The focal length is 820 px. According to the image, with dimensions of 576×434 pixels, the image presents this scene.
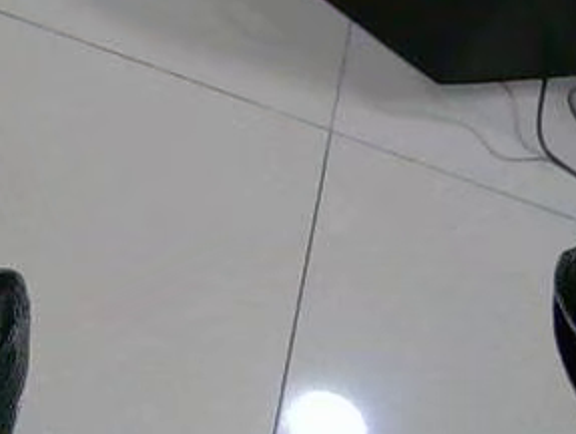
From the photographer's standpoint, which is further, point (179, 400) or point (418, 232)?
point (418, 232)

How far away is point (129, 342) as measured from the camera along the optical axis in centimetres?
87.2

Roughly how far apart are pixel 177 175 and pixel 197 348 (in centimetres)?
23.4

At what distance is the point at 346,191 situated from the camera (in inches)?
42.87

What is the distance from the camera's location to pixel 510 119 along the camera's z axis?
128.7 centimetres

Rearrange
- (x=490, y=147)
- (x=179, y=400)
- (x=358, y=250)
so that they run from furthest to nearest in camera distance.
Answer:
(x=490, y=147) > (x=358, y=250) > (x=179, y=400)

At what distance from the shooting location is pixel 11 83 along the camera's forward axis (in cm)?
101.6

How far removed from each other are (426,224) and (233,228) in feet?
0.883

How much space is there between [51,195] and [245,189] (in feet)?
0.799

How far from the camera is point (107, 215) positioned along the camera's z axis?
95.1 centimetres

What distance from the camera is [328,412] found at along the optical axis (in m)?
0.901

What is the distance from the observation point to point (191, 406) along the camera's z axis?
0.855 meters

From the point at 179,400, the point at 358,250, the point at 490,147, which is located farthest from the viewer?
the point at 490,147

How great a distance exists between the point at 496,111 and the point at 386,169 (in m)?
0.259

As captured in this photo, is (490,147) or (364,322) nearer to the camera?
(364,322)

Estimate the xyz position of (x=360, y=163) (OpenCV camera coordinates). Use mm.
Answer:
(97, -73, 1127)

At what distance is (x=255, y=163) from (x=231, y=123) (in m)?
0.071

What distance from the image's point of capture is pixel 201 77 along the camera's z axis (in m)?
1.129

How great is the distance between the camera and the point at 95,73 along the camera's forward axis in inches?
42.22

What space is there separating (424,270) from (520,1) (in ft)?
1.375

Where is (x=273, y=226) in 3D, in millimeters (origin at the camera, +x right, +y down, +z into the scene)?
(-19, 11, 1018)

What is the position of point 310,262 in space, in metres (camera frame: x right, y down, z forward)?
(0.025, 0.055, 1.006)
